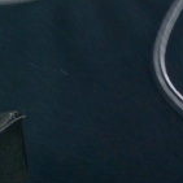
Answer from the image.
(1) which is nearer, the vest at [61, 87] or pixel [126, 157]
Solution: Pixel [126, 157]
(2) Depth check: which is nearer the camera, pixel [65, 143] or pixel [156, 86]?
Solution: Pixel [65, 143]
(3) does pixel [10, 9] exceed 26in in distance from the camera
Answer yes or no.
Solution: No
